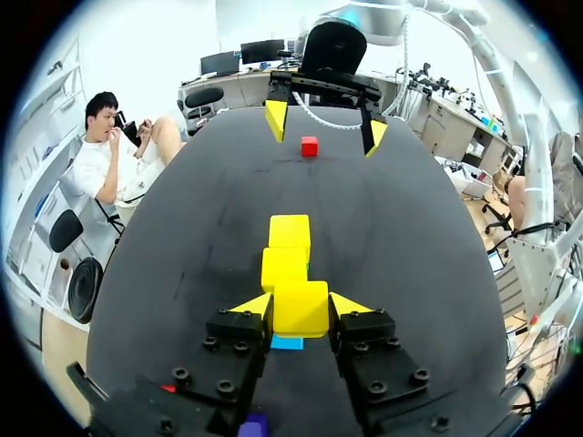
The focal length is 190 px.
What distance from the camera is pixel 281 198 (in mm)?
298

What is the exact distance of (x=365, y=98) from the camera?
187 millimetres

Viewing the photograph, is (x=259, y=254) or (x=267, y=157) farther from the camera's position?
(x=267, y=157)

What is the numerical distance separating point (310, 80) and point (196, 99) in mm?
1449

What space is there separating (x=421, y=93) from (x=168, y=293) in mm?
2527

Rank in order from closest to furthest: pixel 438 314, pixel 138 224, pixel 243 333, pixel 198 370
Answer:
pixel 198 370
pixel 243 333
pixel 438 314
pixel 138 224

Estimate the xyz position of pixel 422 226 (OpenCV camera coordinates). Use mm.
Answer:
(196, 6, 264)

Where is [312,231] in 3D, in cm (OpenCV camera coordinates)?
(1.7, 1.2, 25.8)

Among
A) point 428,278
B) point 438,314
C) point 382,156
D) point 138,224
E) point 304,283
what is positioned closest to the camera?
point 304,283

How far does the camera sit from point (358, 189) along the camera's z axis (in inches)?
12.27

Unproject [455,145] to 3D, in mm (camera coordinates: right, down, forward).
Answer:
(1534, -770, 1325)

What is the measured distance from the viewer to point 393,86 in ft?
6.161

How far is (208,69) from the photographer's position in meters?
2.005

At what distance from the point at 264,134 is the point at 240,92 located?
266.8cm

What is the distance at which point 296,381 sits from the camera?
0.143m

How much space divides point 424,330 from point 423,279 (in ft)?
0.225

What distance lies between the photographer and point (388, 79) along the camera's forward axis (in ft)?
5.573

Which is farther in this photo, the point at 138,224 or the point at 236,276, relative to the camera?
the point at 138,224

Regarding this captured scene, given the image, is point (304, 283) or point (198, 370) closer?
point (198, 370)

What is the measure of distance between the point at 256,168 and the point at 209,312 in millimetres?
261

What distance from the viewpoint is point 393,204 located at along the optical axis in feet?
0.961

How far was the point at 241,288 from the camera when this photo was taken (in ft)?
0.680

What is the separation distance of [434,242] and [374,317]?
243 mm
